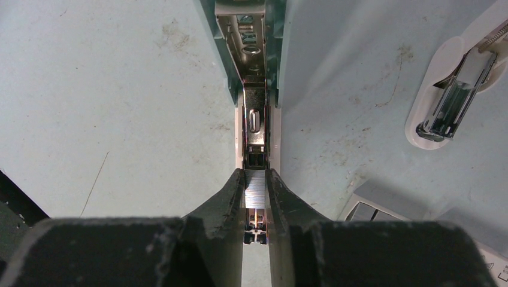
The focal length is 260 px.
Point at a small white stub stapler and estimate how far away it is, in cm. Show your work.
Location: (466, 70)
Edges: (435, 53), (484, 91)
Size in the image = sqrt((484 - 435)^2 + (91 - 53)^2) = 62 px
Actual size: about 3.5 cm
Distance = focal length * actual size / size in the image = 260 * 3.5 / 62 = 14.7 cm
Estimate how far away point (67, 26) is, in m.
0.17
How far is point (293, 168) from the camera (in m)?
0.18
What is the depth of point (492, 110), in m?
0.17
